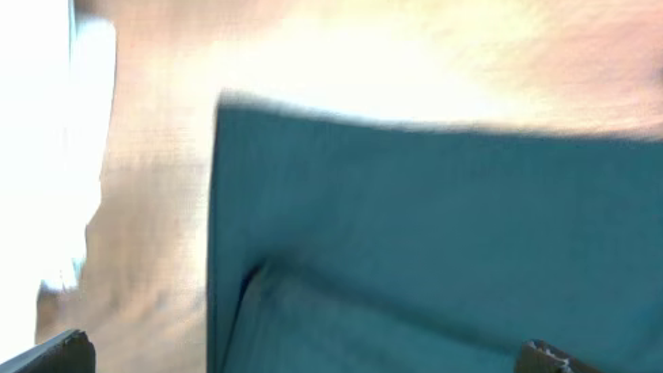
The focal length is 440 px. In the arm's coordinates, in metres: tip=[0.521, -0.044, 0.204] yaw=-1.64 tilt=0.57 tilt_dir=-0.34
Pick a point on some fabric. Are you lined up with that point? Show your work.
Fabric: pixel (454, 244)
Spot straight below the gripper: (251, 275)
Offset right in the picture: about 0.148 m
Offset up in the picture: about 0.022 m
Picture right, in the arm's axes = (cos(yaw), sin(yaw)) = (cos(-1.64), sin(-1.64)) = (-0.069, -0.998)
Picture up, in the arm's axes = (-sin(yaw), cos(yaw)) = (0.998, -0.069)
Move = offset right * picture right + offset up * picture up = 0.148 * (-0.069, -0.998) + 0.022 * (0.998, -0.069) = (0.012, -0.149) m
Target = tip + move = (0.521, -0.044) + (0.012, -0.149) = (0.533, -0.193) m
Distance to move = sqrt(0.012^2 + (-0.149)^2) = 0.149 m
Lined up (within 0.02 m)? 0.149 >= 0.02, so no
